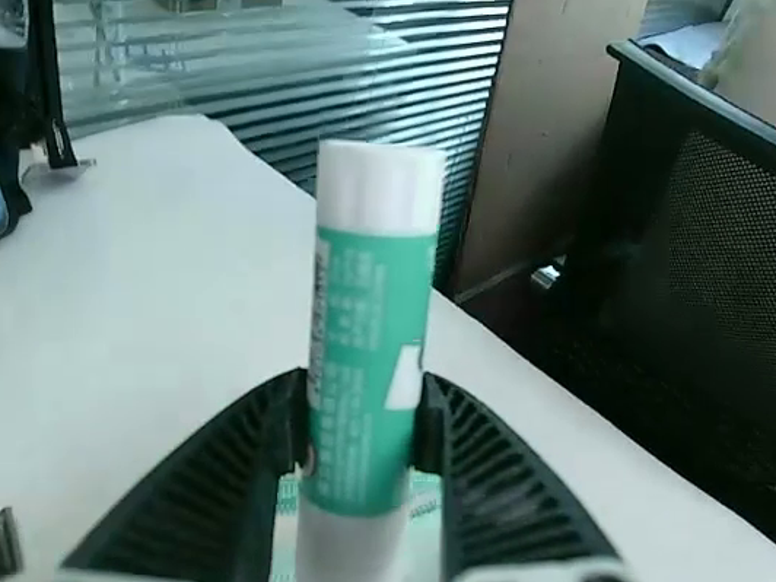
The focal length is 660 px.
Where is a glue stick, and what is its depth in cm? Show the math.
Pixel: (377, 191)
Opposite edges: (307, 377), (421, 384)
Size in pixels = sqrt((421 - 307)^2 + (384 - 377)^2) = 114 px
Physical size ≈ 2.2 cm
Depth = focal length * physical size / size in pixels = 660 * 2.2 / 114 = 12.7 cm
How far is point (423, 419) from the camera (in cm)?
12.9
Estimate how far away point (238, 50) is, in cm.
72.4
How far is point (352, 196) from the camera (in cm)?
11.9
